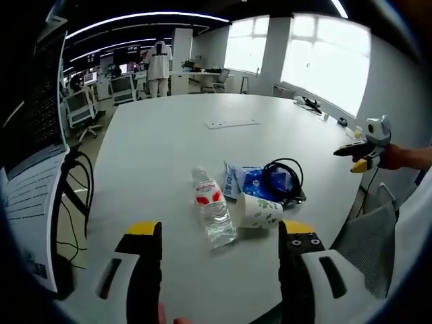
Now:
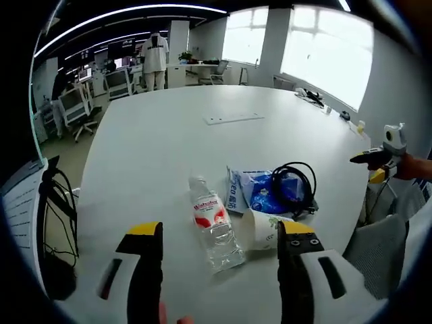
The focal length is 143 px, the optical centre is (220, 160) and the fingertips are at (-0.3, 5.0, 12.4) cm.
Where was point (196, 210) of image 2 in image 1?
[197, 192]
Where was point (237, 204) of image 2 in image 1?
[232, 191]
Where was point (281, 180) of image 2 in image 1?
[271, 174]
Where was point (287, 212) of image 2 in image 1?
[277, 200]
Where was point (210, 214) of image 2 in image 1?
[209, 194]
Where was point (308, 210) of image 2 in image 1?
[296, 199]
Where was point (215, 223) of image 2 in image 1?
[213, 202]
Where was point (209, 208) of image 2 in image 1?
[208, 189]
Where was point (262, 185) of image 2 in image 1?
[254, 177]
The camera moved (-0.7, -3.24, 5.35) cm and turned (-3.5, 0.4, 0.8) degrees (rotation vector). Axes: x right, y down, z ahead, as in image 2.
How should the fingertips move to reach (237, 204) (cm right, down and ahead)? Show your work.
Same point in image 1: (232, 191)
Lens distortion: small
Without the rotation = (232, 191) rotated by (3.5, -0.4, -0.8) degrees = (231, 182)
Shift in y = 182 - 204 = -22 px
Pixels from centre = 182 - 160 = 22 px
Depth = (focal length * move down - pixels from centre * move ahead) / shift = (143 * (-3.24) - 22 * 5.35) / (-22) = (-463.32 - 117.7) / (-22) = -581.02 / (-22) = 26.4 cm
Right of the camera: about 3.4 cm
Down from the camera: about 8.4 cm
Offset = (right, down, depth) - fingertips = (3.4, 8.4, 26.4) - (-0.3, 5.0, 12.4) = (3.7, 3.4, 14.0) cm
Between the fingers? no
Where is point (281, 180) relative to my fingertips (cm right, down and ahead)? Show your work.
Same point in image 1: (271, 174)
Lens distortion: small
Without the rotation = (271, 174) rotated by (3.5, -0.4, -0.8) degrees = (270, 164)
Shift in y = 164 - 180 = -16 px
Pixels from centre = 164 - 160 = 4 px
Depth = (focal length * move down - pixels from centre * move ahead) / shift = (143 * (-3.24) - 4 * 5.35) / (-16) = (-463.32 - 21.4) / (-16) = -484.72 / (-16) = 30.3 cm
Right of the camera: about 14.0 cm
Down from the camera: about 4.5 cm
Offset = (right, down, depth) - fingertips = (14.0, 4.5, 30.3) - (-0.3, 5.0, 12.4) = (14.3, -0.5, 17.9) cm
Between the fingers? no
